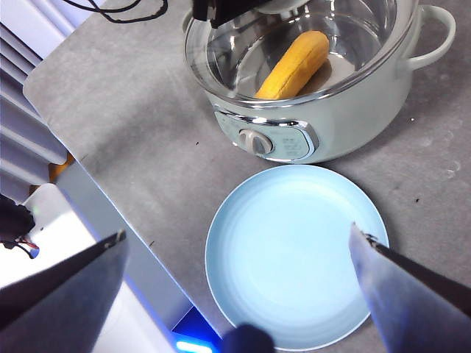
In gripper coordinates, the offset from the fingertips to the yellow corn located at column 294, row 66 is 6 cm right, 5 cm up and 29 cm forward.
Measured sideways from the fingers, the position of the steamer located at column 353, row 125 is 11 cm right.
The side-to-side move that centers the gripper on the plate located at column 294, row 251 is 6 cm right.
The along-axis distance from the fingertips to the plate located at column 294, row 251 works out to 20 cm.
